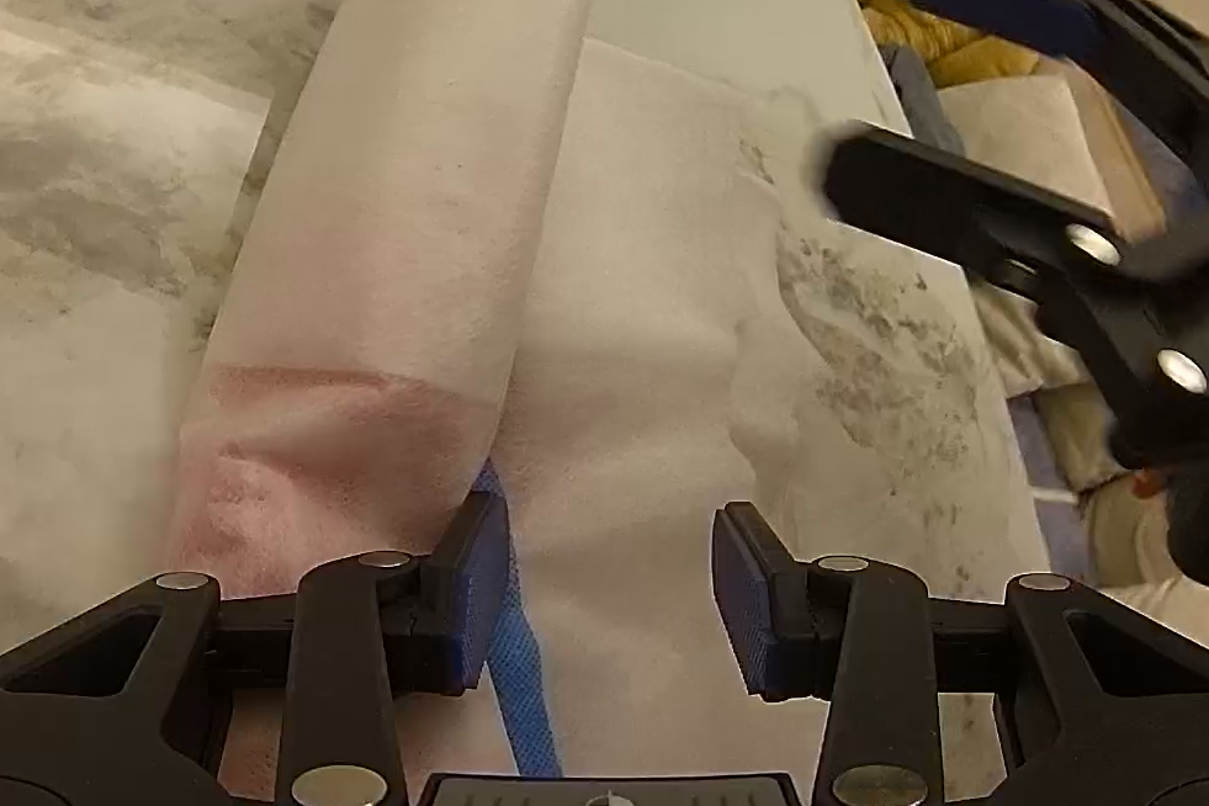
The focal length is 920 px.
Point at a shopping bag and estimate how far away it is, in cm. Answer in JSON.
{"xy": [413, 215], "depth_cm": 14.8}
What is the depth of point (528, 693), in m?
0.15
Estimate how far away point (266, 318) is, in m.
0.14
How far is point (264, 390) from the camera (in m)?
0.14
